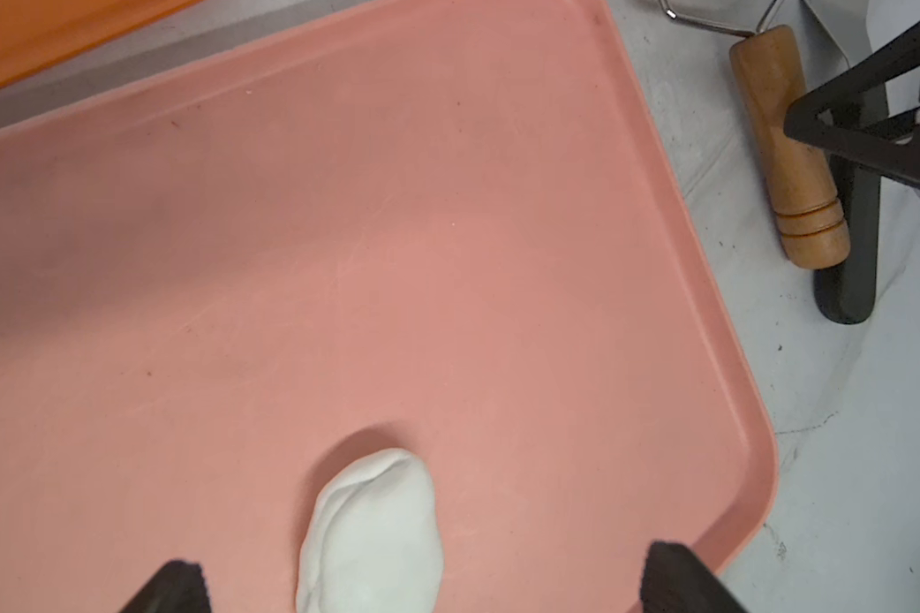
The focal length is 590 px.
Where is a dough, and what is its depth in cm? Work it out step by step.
Location: (372, 559)
Edges: (309, 525), (442, 568)
Apparent size = sqrt((442 - 309)^2 + (568 - 525)^2) = 140 px
Actual size: about 5.1 cm
Distance = focal length * actual size / apparent size = 590 * 5.1 / 140 = 21.5 cm
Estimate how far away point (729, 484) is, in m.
0.293
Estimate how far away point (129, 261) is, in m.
0.195
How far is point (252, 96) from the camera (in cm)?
21.4
